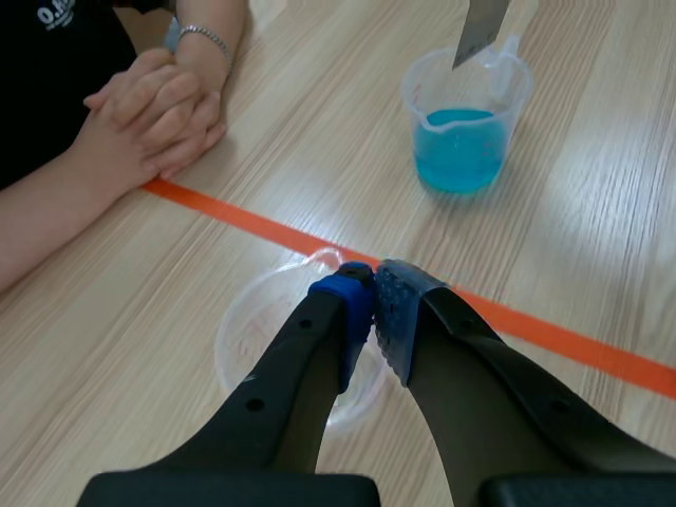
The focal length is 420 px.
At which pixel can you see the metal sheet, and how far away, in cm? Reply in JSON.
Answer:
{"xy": [481, 26], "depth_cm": 26.8}

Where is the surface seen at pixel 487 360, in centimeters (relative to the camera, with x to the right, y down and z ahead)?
(2.3, 1.6, 6.6)

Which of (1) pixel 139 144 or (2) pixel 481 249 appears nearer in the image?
(2) pixel 481 249

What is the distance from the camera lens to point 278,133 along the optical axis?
43.7cm

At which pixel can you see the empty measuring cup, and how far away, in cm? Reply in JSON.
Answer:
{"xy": [248, 330], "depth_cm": 24.4}

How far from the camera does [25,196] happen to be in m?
0.372

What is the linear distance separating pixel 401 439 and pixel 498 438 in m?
0.217

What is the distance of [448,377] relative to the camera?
0.076 m

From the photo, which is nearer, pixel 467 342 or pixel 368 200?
pixel 467 342

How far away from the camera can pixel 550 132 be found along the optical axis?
376 mm

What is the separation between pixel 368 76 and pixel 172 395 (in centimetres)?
37.8

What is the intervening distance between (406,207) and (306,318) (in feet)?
0.948

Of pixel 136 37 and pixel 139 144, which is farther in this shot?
pixel 136 37

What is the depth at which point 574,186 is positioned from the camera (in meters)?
0.342

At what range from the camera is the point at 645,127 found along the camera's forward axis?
362 mm

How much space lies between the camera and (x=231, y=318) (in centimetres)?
23.1

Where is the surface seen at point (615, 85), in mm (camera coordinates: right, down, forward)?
(264, -170, 395)

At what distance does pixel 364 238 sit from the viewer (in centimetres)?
34.9

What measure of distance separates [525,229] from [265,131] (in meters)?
0.278
